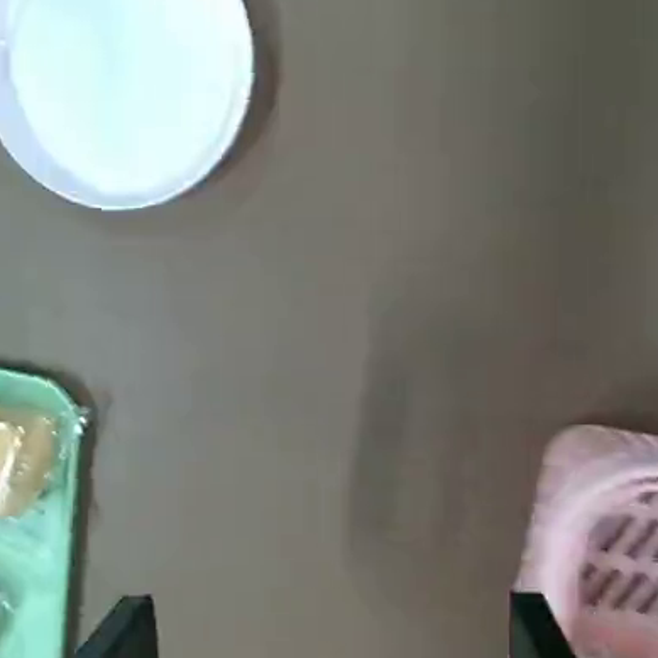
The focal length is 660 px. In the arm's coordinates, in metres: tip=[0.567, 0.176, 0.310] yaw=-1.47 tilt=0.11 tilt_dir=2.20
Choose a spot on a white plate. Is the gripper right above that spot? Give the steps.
White plate: at (114, 70)
Where the gripper would land: (403, 378)
Error right in the image ≈ -0.187 m
Error up in the image ≈ 0.206 m
Image right, in the arm's axes = (cos(yaw), sin(yaw)) = (cos(-1.47), sin(-1.47)) = (0.101, -0.995)
Image up, in the arm's axes = (-sin(yaw), cos(yaw)) = (0.995, 0.101)
Move = error right * image right + error up * image up = -0.187 * (0.101, -0.995) + 0.206 * (0.995, 0.101) = (0.186, 0.207) m
Goal = tip + move = (0.567, 0.176) + (0.186, 0.207) = (0.753, 0.383) m
Distance to move = sqrt(0.186^2 + 0.207^2) = 0.278 m
Lined up (within 0.02 m)? 0.278 >= 0.02, so no
